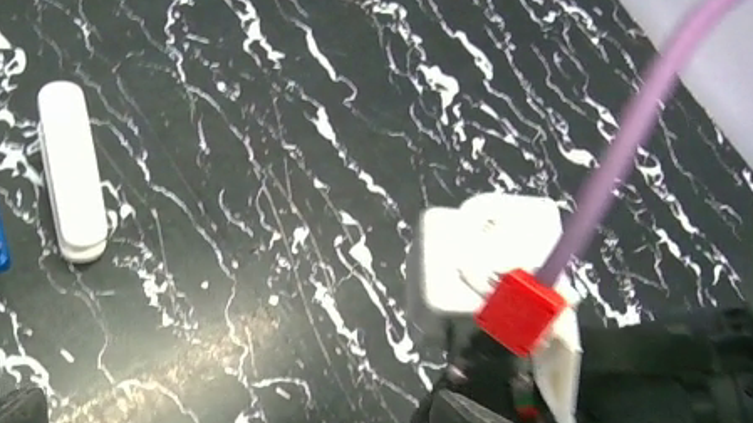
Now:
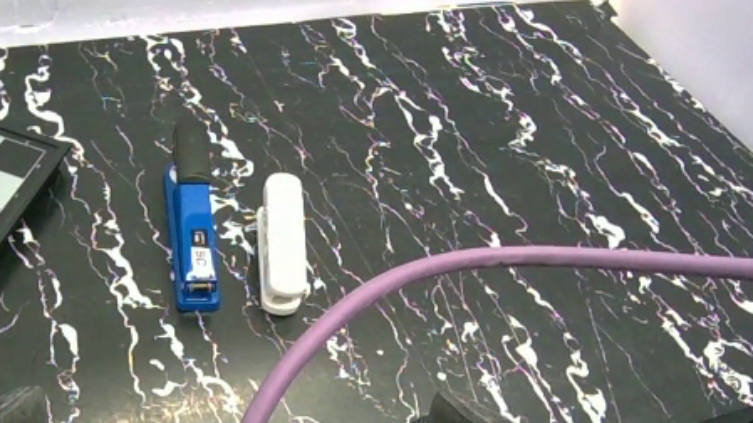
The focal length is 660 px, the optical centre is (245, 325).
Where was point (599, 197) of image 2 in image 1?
[432, 41]
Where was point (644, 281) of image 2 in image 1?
[477, 143]
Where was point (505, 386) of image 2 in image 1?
[341, 299]
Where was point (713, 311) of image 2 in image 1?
[542, 167]
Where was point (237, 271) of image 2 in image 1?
[25, 211]
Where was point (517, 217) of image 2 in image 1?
[345, 82]
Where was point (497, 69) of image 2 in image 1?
out of view
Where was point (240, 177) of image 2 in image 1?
[10, 75]
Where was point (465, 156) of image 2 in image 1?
[283, 6]
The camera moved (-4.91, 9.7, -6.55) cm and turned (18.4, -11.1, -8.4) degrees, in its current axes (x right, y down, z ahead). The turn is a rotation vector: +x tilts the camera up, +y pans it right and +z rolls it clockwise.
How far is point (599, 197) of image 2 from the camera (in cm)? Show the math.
Same point in image 1: (432, 41)
Lens distortion: small
Corrected for the turn = (432, 41) rotated by (-18.4, 11.1, 8.4) degrees = (585, 295)
Parallax in y = 295 - 197 = 98 px
Pixels from centre = 295 - 325 = -30 px
Depth = (focal length * move down - pixels from centre * move ahead) / parallax = (660 * 9.7 - (-30) * (-6.55)) / 98 = (6402 - 196.5) / 98 = 6205.5 / 98 = 63.3 cm
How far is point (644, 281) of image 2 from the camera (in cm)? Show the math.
Same point in image 1: (477, 143)
Lens distortion: small
Corrected for the turn = (477, 143) rotated by (-18.4, 11.1, 8.4) degrees = (635, 400)
Parallax in y = 400 - 281 = 119 px
Pixels from centre = 400 - 325 = 75 px
Depth = (focal length * move down - pixels from centre * move ahead) / parallax = (660 * 9.7 - 75 * (-6.55)) / 119 = (6402 - (-491.25)) / 119 = 6893.25 / 119 = 57.9 cm
